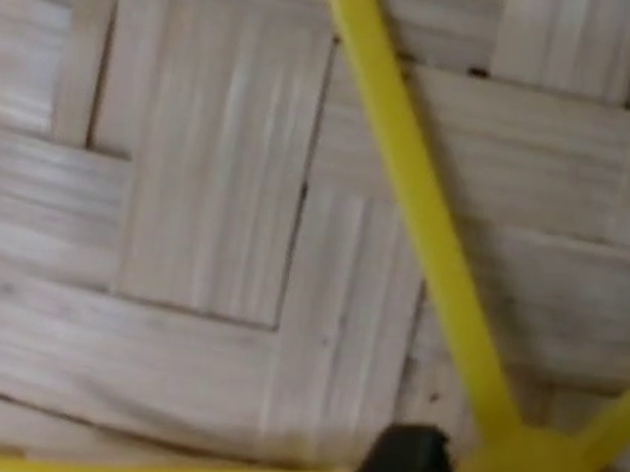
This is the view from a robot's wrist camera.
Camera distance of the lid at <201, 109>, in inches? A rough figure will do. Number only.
5

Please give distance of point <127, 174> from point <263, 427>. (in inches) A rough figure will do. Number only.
1

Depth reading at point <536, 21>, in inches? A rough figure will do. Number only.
5

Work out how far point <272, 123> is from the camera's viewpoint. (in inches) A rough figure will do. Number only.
5

